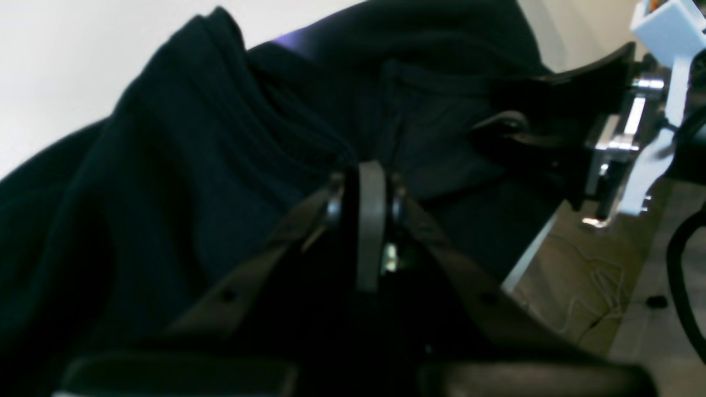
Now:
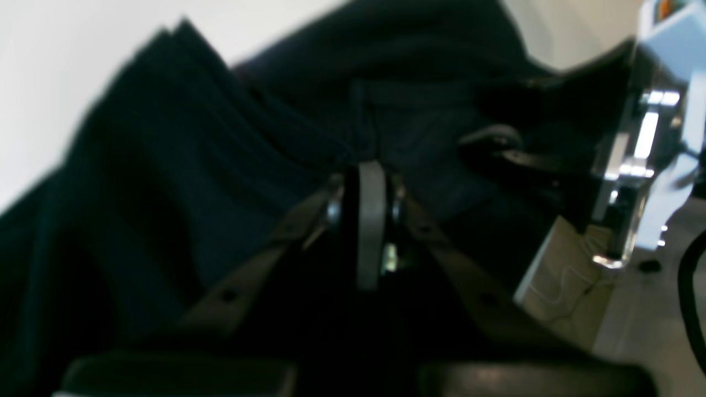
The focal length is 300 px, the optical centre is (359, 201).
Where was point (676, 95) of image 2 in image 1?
[661, 82]
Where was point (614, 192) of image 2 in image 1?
[604, 165]
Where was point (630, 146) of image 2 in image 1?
[620, 125]
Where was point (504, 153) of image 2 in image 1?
[512, 135]
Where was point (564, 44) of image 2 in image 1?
[575, 58]
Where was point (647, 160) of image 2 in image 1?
[634, 136]
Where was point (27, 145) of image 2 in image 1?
[122, 81]
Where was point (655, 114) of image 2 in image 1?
[642, 99]
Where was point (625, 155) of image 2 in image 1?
[615, 132]
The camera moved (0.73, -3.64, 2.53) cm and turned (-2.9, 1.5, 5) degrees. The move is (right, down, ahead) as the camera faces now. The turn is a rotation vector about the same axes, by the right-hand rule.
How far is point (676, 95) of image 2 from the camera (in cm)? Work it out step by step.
In image 1: (661, 82)
Lens distortion: too large to triangulate
Depth by eye ≈ 13.4 cm
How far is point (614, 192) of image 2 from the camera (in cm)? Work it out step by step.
In image 1: (604, 165)
Lens distortion: small
With the camera's turn undone = (604, 165) rotated by (2.9, -1.5, -5) degrees = (589, 130)
Disparity in y = 130 − 192 = -62 px
Pixels from centre = 130 − 201 = -71 px
Depth = (focal length × move down − pixels from centre × move ahead) ÷ disparity = (300 × (-3.64) − (-71) × 2.53) ÷ (-62) = (-1092 − (-179.63)) ÷ (-62) = -912.37 ÷ (-62) = 14.7 cm
